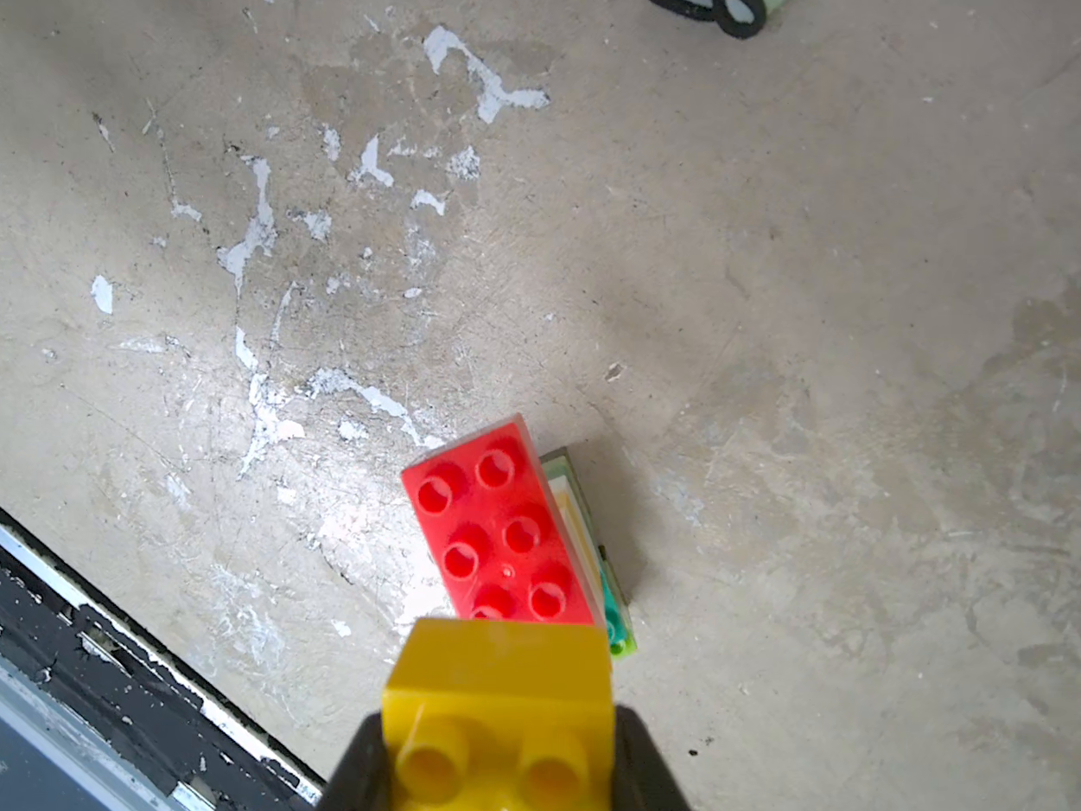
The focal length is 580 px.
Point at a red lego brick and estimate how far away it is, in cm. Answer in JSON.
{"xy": [481, 498], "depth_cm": 14.4}
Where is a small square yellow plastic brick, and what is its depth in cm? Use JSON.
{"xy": [499, 718], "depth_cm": 7.9}
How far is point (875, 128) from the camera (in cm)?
24.4
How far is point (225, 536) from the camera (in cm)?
30.1
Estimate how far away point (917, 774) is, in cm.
27.3
